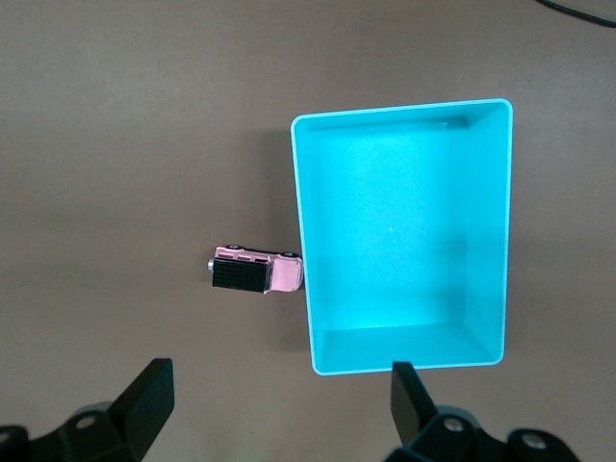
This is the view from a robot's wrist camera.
If you push the pink jeep toy sideways from its left side, as seen from the camera, does it move toward the gripper or away from the gripper? toward the gripper
Could a small rightward step, from the camera's view, help line the gripper up with the pink jeep toy? no
To keep the part of the turquoise bin @ (402, 187) in the shot while discarding one half, left or right, which half goes? left
